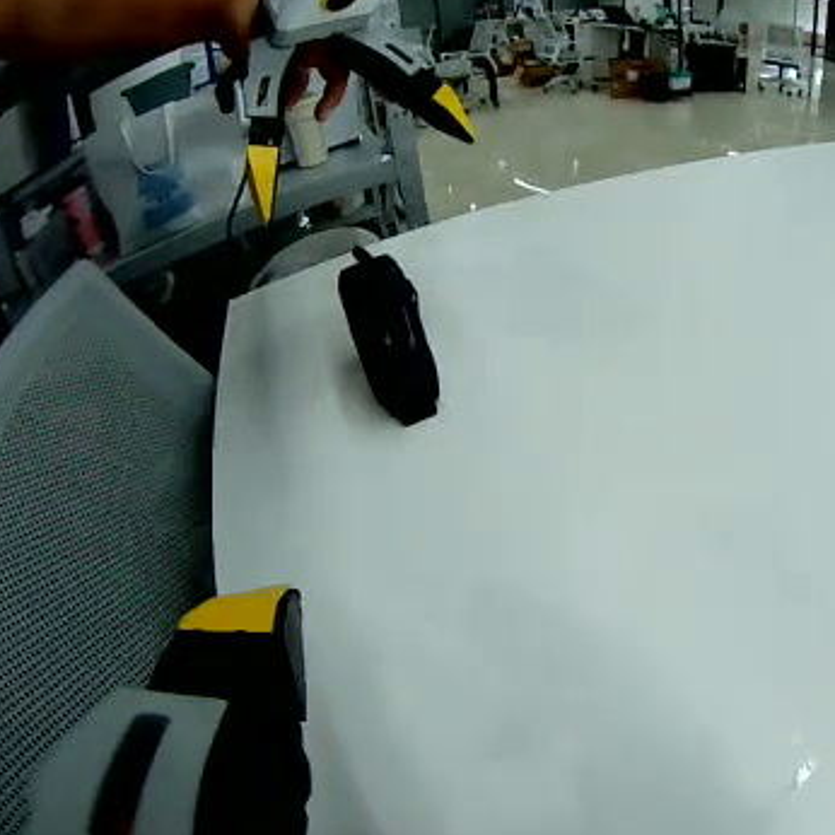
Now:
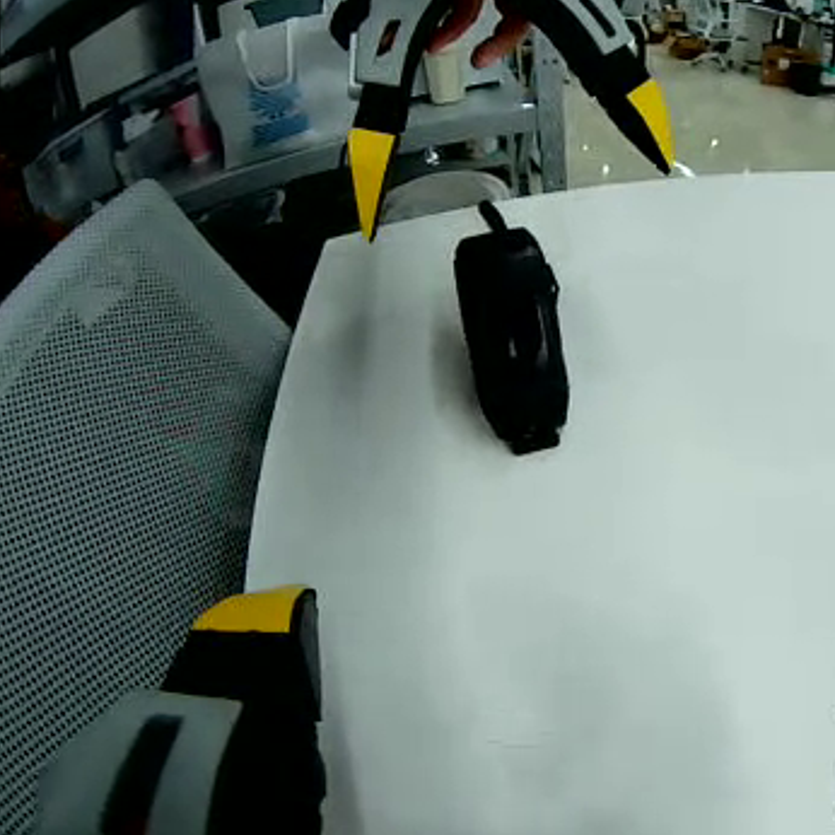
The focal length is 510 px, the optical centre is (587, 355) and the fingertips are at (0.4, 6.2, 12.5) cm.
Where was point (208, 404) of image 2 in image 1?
[157, 443]
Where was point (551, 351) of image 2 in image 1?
[418, 339]
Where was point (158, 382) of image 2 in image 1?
[116, 428]
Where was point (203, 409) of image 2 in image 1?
[154, 447]
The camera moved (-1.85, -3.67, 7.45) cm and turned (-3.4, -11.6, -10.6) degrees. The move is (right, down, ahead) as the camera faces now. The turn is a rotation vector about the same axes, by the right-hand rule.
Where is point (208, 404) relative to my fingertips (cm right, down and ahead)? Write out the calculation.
Same point in image 1: (157, 443)
Lens distortion: too large to triangulate
Estimated depth: about 24.9 cm
Right of the camera: about -23.2 cm
Down from the camera: about 3.0 cm
Offset = (right, down, depth) - fingertips = (-23.2, 3.0, 24.9) - (0.4, 6.2, 12.5) = (-23.6, -3.2, 12.4) cm
Would the fingertips close on that exact spot? no
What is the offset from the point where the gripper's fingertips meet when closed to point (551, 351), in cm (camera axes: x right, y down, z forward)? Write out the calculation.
Same point in image 1: (418, 339)
Lens distortion: small
With the camera's turn undone = (418, 339) rotated by (3.4, 11.6, 10.6) degrees = (534, 290)
Disparity in y = 290 - 351 = -61 px
Pixels from centre = 290 - 355 = -65 px
Depth = (focal length * move down - pixels from centre * move ahead) / disparity = (510 * (-3.67) - (-65) * 7.45) / (-61) = (-1871.7 - (-484.25)) / (-61) = -1387.45 / (-61) = 22.7 cm
Right of the camera = (x - centre x) * depth / focal length = (551 - 587) * 22.7 / 510 = -1.6 cm
Down from the camera = (y - centre y) * depth / focal length = (351 - 355) * 22.7 / 510 = -0.2 cm
Offset = (right, down, depth) - fingertips = (-1.6, -0.2, 22.7) - (0.4, 6.2, 12.5) = (-2.0, -6.4, 10.2) cm
Would the fingertips close on that exact spot? no
